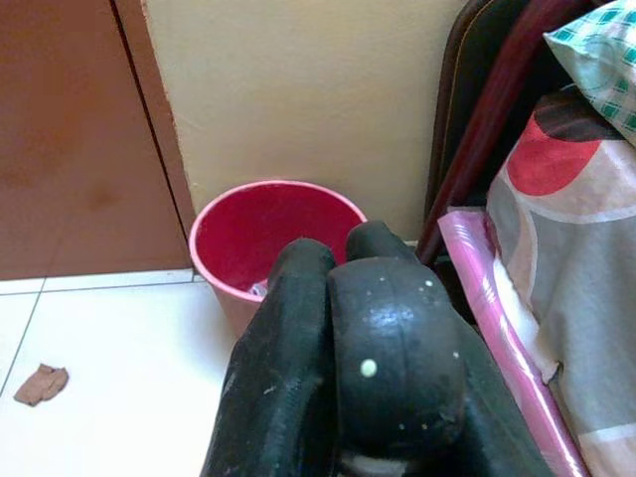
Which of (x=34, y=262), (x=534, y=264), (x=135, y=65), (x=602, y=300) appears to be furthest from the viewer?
(x=34, y=262)

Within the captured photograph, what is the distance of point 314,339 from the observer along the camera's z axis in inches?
2.50

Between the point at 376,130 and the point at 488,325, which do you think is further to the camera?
the point at 376,130

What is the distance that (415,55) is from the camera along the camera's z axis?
1.929ft

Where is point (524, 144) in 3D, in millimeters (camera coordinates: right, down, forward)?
(258, -113, 509)

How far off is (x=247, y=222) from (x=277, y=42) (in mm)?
334

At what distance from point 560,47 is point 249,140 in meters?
0.449

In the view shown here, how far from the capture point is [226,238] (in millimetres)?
755

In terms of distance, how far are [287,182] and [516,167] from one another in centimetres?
37.7

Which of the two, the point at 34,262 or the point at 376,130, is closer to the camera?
the point at 376,130

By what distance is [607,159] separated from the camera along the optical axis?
1.325 feet

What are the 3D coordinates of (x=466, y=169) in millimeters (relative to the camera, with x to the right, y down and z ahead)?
(223, -98, 613)

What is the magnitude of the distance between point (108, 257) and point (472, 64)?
0.793 m

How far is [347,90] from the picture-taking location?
623mm

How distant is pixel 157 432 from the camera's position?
28.67 inches

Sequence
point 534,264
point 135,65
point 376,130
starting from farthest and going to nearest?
point 376,130, point 135,65, point 534,264

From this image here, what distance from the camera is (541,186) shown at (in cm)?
48.3

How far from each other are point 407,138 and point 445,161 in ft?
0.256

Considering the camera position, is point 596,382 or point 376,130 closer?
point 596,382

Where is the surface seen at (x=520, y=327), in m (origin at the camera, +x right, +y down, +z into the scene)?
(0.255, 0.118, 0.515)

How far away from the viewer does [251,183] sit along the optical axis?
2.450ft

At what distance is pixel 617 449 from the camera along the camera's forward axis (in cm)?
38.7

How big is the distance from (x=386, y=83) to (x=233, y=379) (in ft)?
2.037
